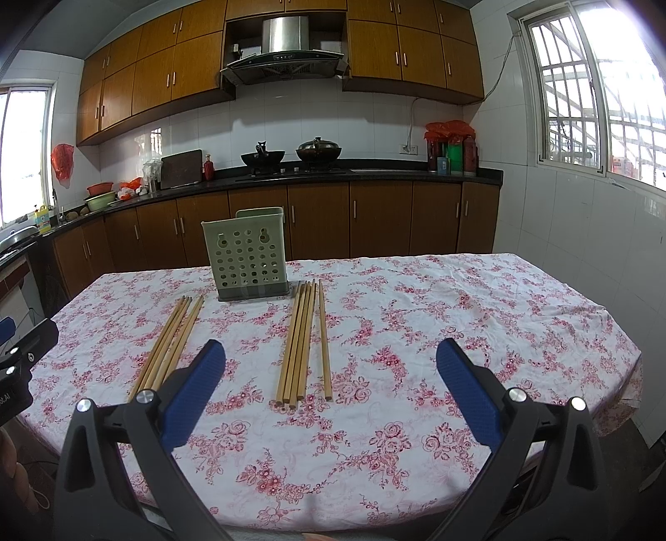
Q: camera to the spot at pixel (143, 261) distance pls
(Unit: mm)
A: 1561
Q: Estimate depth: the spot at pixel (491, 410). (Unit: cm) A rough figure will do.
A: 6
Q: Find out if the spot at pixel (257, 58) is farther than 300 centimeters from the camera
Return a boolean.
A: False
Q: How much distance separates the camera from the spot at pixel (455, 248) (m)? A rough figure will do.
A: 1.74
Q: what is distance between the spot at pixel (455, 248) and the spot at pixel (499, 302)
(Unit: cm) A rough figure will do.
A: 150
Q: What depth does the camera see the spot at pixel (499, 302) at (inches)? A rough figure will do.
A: 15
